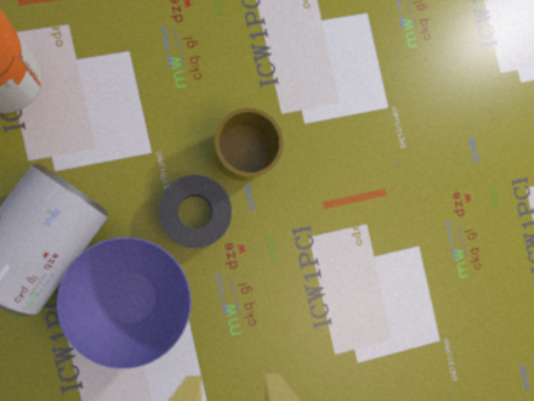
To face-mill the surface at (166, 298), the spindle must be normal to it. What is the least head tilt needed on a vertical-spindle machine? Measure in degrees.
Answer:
47
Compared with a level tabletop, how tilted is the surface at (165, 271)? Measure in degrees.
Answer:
53
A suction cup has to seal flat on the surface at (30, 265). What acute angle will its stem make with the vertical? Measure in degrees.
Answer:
27
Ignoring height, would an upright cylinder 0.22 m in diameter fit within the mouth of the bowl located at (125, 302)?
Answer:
no
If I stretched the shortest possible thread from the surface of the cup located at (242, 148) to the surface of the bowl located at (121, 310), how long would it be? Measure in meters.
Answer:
0.09
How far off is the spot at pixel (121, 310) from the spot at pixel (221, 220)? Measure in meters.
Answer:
0.13
